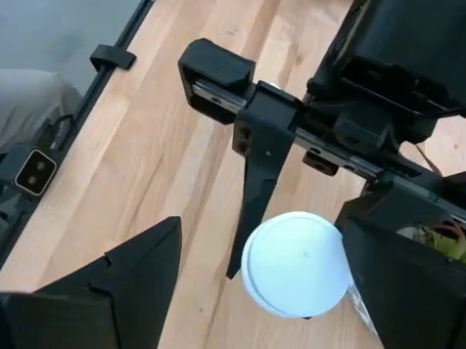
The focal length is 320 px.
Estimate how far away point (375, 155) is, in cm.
15.9
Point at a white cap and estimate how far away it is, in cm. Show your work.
Position in the image: (298, 279)
Edges: (281, 215), (306, 316)
Span in pixels = √((306 − 281)² + (316 − 215)²) = 104 px
Actual span ≈ 3.4 cm
Distance = focal length × actual span ÷ span in pixels = 320 × 3.4 ÷ 104 = 10.5 cm
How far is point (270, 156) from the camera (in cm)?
15.2
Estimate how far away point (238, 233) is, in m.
0.152
